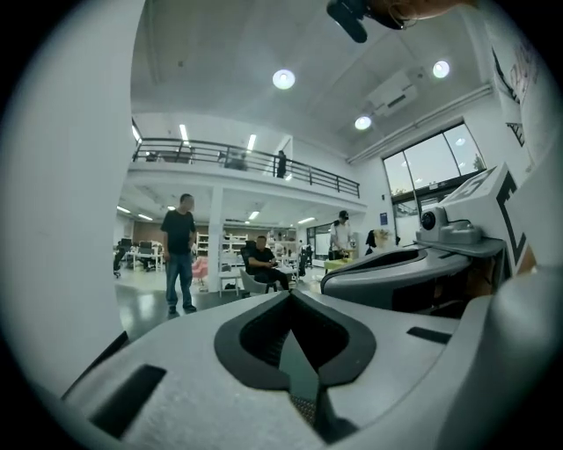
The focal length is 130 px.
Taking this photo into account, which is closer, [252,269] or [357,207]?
[252,269]

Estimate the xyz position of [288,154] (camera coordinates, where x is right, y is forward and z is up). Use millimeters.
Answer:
(105, 4519, 2593)

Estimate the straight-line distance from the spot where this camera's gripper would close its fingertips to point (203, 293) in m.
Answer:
3.181

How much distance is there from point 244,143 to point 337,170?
4.167 metres

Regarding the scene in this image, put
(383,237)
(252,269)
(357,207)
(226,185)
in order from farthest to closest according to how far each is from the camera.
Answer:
(357,207), (383,237), (226,185), (252,269)

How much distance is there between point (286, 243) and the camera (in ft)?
11.491

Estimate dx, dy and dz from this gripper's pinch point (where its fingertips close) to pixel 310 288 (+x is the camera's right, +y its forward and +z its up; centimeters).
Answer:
(62.2, 293.0, -151.7)

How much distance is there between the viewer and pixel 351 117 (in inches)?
148.45

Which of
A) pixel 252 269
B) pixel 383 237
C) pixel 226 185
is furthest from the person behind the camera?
pixel 383 237

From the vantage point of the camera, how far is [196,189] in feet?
9.380

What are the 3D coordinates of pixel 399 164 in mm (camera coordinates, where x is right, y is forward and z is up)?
(4406, 3905, 2320)

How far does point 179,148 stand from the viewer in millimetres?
2628

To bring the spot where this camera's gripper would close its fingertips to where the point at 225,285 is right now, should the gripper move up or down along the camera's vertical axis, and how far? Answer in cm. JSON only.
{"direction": "down", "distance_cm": 151.9}

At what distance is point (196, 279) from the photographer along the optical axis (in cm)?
373.4

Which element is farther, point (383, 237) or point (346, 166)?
point (346, 166)

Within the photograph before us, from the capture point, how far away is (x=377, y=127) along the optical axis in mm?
3663

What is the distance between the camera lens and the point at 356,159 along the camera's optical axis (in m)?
5.036

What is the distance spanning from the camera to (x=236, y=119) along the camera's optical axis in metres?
3.423

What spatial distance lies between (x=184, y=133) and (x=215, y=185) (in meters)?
4.137

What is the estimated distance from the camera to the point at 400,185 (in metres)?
3.933

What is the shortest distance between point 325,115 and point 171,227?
554.0cm

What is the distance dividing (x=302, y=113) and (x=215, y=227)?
4680mm

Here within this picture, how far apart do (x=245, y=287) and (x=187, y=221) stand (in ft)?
4.444

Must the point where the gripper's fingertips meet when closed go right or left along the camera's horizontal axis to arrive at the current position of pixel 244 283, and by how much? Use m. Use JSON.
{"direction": "left", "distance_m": 0.482}

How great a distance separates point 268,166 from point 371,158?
4.495 meters

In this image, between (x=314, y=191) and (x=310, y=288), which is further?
(x=314, y=191)

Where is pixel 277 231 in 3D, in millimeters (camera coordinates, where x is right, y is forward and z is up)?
(-207, 3561, -182)
